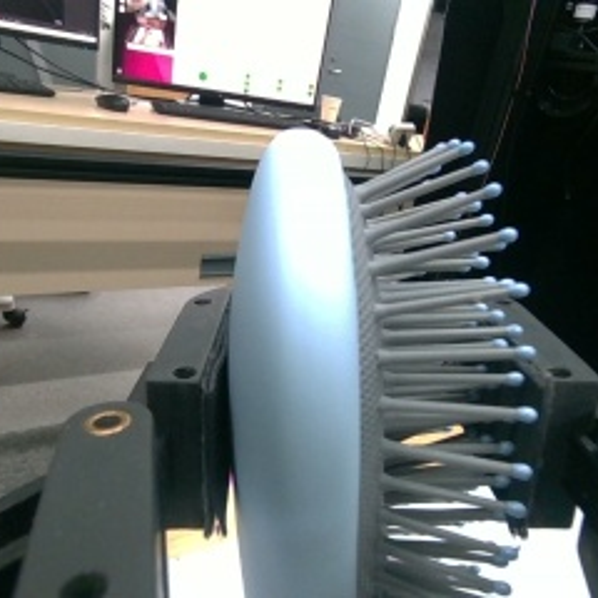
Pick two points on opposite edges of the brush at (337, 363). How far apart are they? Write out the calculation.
Actual size ~ 4.6 cm
Opposite edges: (230, 363), (519, 363)
Apparent size = 519 - 230 = 289 px
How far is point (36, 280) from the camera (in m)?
1.252
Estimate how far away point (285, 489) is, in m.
0.071
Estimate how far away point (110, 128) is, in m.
1.137
